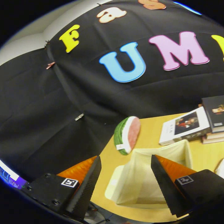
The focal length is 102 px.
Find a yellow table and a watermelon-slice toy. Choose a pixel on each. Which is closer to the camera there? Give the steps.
Yellow table: at (204, 152), depth ≈ 33.7 cm
Watermelon-slice toy: at (127, 134), depth ≈ 58.7 cm
Compare the depths: 33.7 < 58.7
Closer: yellow table
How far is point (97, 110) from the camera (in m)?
0.981
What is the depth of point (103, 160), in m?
0.638
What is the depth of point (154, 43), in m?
0.498
